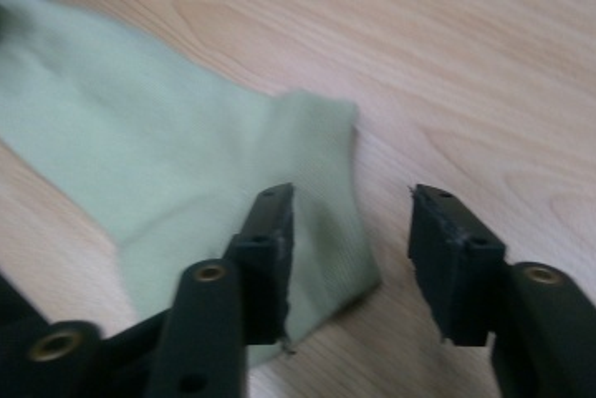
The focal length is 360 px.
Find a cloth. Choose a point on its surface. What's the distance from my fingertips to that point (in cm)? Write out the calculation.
Where the fingertips would meet: pixel (345, 219), depth ≈ 11.2 cm
Cloth: pixel (161, 145), depth ≈ 13.0 cm
Forward = object depth - fingertip depth = 13.0 - 11.2 = 1.8 cm
Right of the fingertips ≈ -6.5 cm
Down from the fingertips ≈ -2.6 cm
Straight-line distance = sqrt(forward^2 + right^2 + down^2) = sqrt(1.8^2 + (-6.5)^2 + (-2.6)^2) = 7.2 cm
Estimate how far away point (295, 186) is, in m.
0.116
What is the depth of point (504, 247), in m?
0.068
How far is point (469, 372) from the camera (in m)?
0.102
